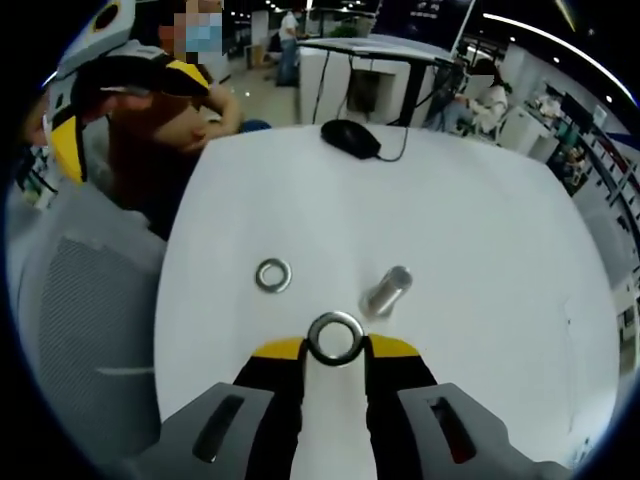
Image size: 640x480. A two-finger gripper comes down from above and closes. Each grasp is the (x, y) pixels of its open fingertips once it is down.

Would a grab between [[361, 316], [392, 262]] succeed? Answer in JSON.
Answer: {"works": true}

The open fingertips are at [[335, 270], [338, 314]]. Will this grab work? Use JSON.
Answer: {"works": false, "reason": "misses"}

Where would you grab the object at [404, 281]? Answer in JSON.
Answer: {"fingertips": [[384, 272], [393, 314]]}

